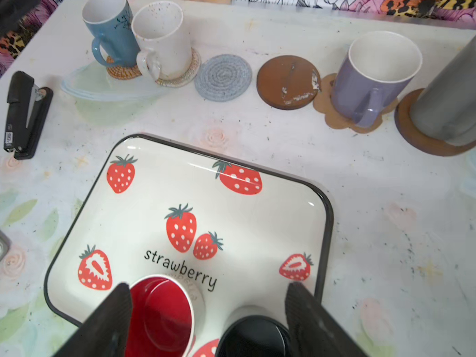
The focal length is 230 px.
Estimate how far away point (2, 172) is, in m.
0.43
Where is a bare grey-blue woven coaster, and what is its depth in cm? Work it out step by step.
Pixel: (222, 77)
Edge pixels: (197, 91), (249, 65)
Apparent size = sqrt((249 - 197)**2 + (91 - 65)**2) = 58 px
True size ~ 11.3 cm
Depth = focal length * true size / apparent size = 230 * 11.3 / 58 = 44.8 cm
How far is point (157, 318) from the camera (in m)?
0.29
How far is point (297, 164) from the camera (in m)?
0.36
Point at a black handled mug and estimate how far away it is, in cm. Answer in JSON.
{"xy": [252, 336], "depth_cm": 27.4}
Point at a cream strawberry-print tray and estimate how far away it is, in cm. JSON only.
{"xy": [259, 217], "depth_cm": 33.1}
